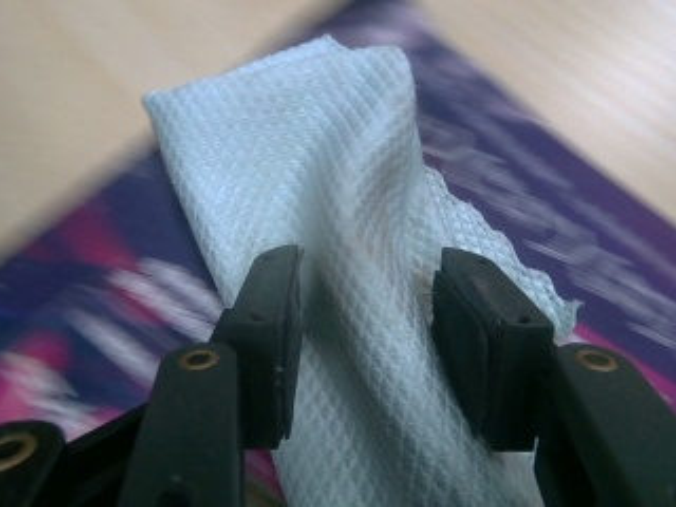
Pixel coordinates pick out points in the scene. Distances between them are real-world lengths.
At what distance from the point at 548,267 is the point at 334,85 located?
0.08 m

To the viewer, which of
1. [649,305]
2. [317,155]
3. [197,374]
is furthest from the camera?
[649,305]

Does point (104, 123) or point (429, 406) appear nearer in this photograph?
point (429, 406)

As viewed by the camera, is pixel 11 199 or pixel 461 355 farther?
pixel 11 199

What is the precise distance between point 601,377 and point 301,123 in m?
0.09

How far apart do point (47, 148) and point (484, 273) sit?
13.5 cm

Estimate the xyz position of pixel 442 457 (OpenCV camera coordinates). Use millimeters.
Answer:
(18, 35, 78)

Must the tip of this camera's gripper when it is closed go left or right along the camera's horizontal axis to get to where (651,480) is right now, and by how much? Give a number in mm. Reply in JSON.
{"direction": "right", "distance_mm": 25}

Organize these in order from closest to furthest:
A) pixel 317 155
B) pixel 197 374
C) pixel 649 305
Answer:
pixel 197 374, pixel 317 155, pixel 649 305

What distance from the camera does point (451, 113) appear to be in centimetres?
15.3

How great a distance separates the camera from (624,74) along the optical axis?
164 mm

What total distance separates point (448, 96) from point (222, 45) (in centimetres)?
8.0

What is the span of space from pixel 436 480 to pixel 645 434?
36mm

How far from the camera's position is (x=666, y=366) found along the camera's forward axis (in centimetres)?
12.3

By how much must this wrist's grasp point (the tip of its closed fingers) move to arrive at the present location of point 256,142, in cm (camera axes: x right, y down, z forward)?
(-2.7, -3.4, 0.2)

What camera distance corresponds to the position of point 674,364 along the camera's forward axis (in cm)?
12.3

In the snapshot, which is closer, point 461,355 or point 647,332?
point 461,355

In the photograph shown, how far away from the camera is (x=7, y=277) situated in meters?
0.12

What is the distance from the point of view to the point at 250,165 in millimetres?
111

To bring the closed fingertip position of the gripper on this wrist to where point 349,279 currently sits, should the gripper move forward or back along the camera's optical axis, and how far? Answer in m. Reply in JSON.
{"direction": "back", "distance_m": 0.023}

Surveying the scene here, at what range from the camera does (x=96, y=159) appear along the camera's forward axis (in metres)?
0.14

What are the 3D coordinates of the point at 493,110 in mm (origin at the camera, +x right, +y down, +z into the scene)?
(52, -48, 154)

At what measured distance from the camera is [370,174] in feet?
0.32

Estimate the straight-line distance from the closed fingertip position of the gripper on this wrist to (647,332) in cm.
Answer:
8.0

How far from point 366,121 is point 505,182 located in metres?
0.06

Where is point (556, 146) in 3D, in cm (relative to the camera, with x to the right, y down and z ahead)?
(7.1, -3.5, 14.9)

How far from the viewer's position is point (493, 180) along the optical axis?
5.63 inches
